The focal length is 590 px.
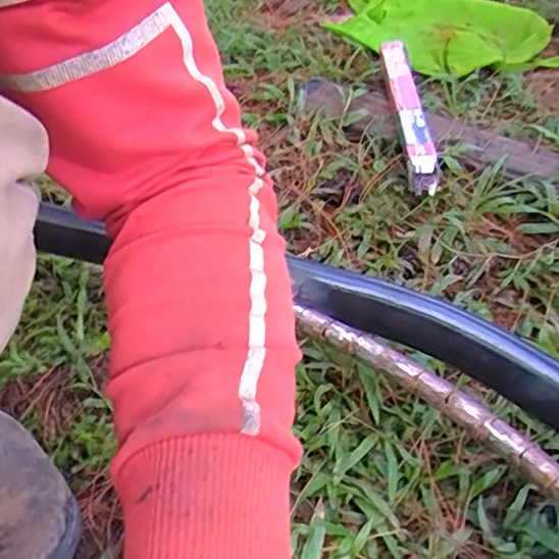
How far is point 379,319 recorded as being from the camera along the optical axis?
46.6 centimetres

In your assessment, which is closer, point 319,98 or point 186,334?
point 186,334

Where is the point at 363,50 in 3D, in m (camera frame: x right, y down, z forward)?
(0.125, -0.341, 0.882)

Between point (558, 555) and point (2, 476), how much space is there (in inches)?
15.34

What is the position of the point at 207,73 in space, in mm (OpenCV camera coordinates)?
(-31, -89, 255)

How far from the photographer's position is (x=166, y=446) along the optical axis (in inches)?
7.94

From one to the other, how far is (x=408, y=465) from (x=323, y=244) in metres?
0.276

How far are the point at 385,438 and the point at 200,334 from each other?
292mm

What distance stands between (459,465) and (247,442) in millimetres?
324

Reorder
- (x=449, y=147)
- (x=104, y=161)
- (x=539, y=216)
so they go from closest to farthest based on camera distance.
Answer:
(x=104, y=161) < (x=539, y=216) < (x=449, y=147)

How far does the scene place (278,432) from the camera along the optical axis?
21.5 centimetres

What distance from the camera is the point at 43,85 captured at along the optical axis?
219 mm

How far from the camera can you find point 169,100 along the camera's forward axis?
24.2 cm

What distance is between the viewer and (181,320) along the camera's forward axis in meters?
0.227

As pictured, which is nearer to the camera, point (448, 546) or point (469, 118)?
point (448, 546)

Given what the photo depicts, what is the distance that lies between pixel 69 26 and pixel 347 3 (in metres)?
0.945

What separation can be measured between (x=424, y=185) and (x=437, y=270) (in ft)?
0.367

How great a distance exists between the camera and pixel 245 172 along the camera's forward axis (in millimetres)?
271

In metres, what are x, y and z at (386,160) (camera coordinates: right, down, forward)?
(0.134, -0.149, 0.745)

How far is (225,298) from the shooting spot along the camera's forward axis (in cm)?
23.4

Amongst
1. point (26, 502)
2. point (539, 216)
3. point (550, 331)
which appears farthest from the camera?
point (539, 216)

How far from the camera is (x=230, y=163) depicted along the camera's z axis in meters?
0.267
